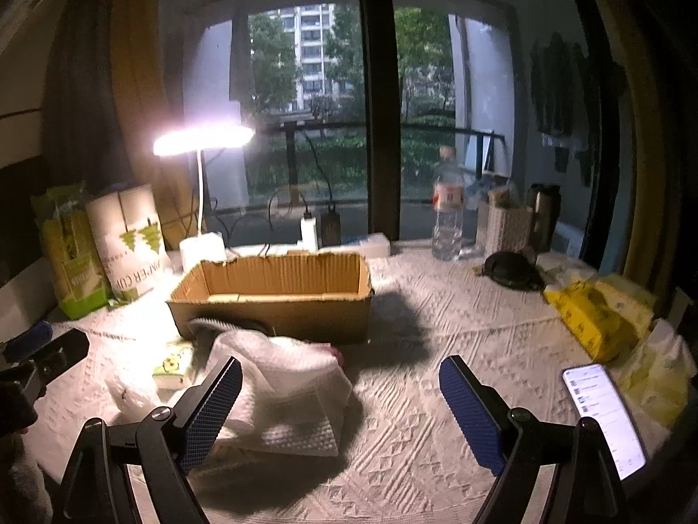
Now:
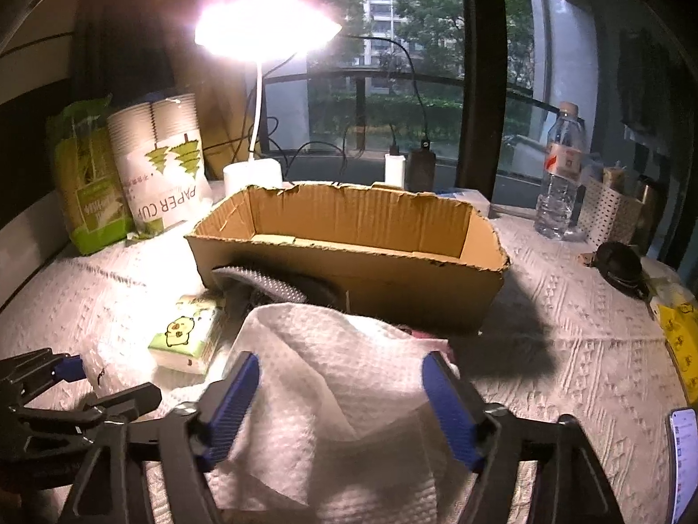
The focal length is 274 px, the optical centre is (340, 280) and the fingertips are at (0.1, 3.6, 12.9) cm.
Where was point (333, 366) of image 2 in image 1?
[258, 357]
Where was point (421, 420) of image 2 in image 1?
[315, 387]
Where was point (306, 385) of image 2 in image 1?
[247, 370]
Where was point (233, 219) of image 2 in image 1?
[193, 286]
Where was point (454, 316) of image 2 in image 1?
[345, 332]
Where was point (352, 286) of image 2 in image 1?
[275, 322]
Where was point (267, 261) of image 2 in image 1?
[221, 313]
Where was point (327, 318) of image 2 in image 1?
[254, 336]
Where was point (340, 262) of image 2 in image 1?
[264, 308]
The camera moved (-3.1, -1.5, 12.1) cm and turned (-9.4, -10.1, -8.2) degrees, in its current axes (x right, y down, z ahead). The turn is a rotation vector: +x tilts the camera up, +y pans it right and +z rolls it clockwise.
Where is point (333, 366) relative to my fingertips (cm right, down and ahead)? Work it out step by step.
Same point in image 1: (258, 357)
Lens distortion: small
Without the rotation = (258, 357) rotated by (9.4, 10.1, 8.2) degrees = (304, 300)
Shift in y = 300 - 366 = -66 px
Pixels from centre = 300 - 280 = 20 px
Depth = (focal length * move down - pixels from centre * move ahead) / shift = (274 * (-1.5) - 20 * 12.1) / (-66) = (-411 - 242) / (-66) = -653 / (-66) = 9.9 cm
Right of the camera = (x - centre x) * depth / focal length = (333 - 340) * 9.9 / 274 = -0.3 cm
Down from the camera = (y - centre y) * depth / focal length = (366 - 280) * 9.9 / 274 = 3.1 cm
From the fingertips = (right, down, depth) - fingertips = (-0.3, 3.1, 9.9) - (0.1, 3.6, 12.9) = (-0.4, -0.5, -3.0) cm
Between the fingers? maybe
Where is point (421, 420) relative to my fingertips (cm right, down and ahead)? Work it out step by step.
Same point in image 1: (315, 387)
Lens distortion: too large to triangulate
Depth by eye ~ 11.6 cm
Right of the camera ~ 3.9 cm
Down from the camera ~ 6.8 cm
From the fingertips = (right, down, depth) - fingertips = (3.9, 6.8, 11.6) - (0.1, 3.6, 12.9) = (3.8, 3.2, -1.3) cm
Between the fingers? no
